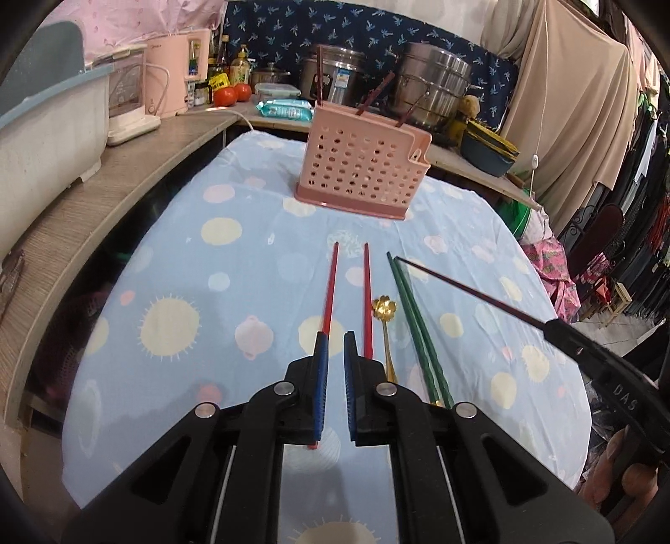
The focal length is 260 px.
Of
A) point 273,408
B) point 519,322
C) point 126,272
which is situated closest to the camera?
point 273,408

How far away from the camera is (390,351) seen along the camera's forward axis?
0.244 m

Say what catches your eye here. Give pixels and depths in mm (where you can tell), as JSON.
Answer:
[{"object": "pink perforated utensil holder", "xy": [364, 168], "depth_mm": 342}, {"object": "dark red chopstick", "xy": [469, 291], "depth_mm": 330}, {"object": "wooden shelf", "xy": [138, 168], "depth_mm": 289}, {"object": "gold flower-headed spoon", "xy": [384, 308], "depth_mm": 269}, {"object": "blue dotted tablecloth", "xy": [218, 301], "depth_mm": 232}, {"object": "white appliance", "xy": [126, 101]}]

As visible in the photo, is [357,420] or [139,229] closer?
[357,420]

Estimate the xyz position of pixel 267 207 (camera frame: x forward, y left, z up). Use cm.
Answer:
(34.4, 9.5, 8.9)

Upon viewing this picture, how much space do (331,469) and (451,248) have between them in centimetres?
35.9

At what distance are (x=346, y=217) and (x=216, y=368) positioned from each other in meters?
0.274

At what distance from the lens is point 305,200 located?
376 mm

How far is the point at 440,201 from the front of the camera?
0.517 m

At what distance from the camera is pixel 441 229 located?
16.81 inches

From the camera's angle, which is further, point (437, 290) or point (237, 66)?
point (237, 66)

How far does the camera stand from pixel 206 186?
348 millimetres

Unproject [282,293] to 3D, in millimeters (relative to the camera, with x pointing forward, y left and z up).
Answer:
(259, 55, -23)

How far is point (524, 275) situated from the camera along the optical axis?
41.4 centimetres

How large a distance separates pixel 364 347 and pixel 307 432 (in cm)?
18.1

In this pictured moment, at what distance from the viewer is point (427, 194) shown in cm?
51.9

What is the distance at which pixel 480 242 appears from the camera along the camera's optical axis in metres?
0.443

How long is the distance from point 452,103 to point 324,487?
1.069m
